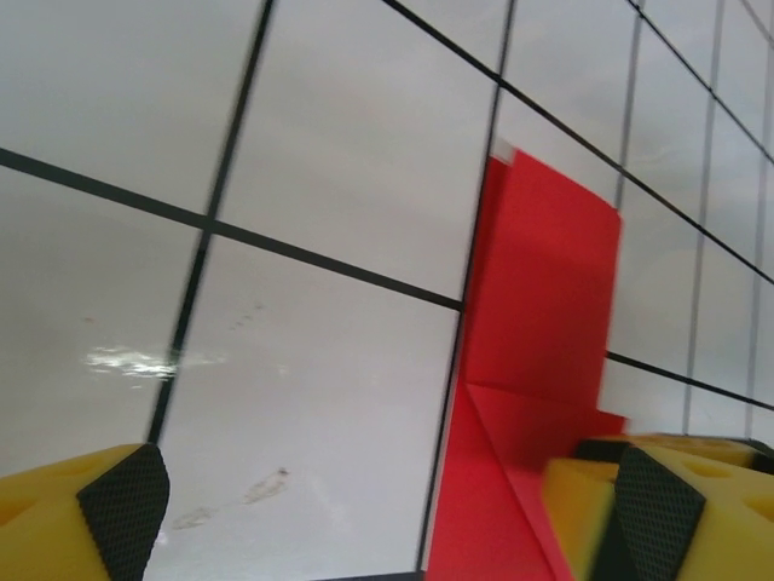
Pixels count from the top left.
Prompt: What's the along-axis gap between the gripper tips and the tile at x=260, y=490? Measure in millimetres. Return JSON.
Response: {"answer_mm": 31}

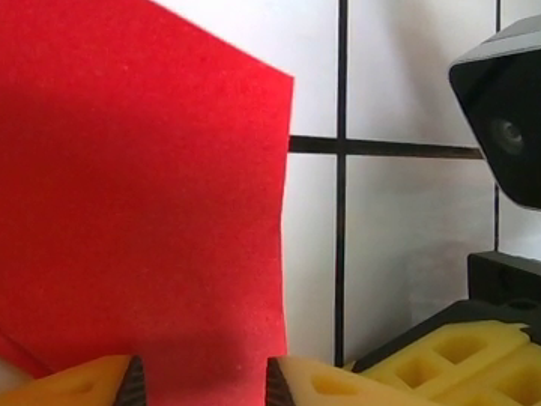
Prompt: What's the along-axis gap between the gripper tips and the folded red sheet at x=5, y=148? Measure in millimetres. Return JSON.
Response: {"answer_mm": 9}

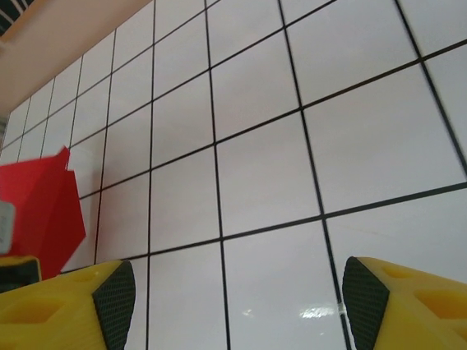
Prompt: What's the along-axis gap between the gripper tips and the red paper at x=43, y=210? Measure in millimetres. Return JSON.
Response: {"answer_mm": 224}

